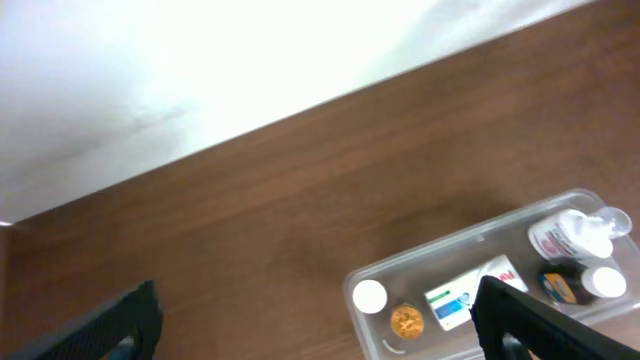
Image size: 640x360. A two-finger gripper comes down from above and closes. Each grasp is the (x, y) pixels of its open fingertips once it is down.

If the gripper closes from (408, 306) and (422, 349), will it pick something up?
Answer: No

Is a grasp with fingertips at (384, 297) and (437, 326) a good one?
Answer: No

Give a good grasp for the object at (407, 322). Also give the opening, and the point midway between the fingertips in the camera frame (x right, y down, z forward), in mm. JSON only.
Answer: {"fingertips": [[403, 348], [421, 301]], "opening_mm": 67, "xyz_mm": [127, 198, 444]}

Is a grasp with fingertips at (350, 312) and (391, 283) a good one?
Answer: Yes

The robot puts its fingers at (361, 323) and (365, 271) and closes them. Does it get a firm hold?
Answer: Yes

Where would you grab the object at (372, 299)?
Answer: [[364, 321], [377, 274]]

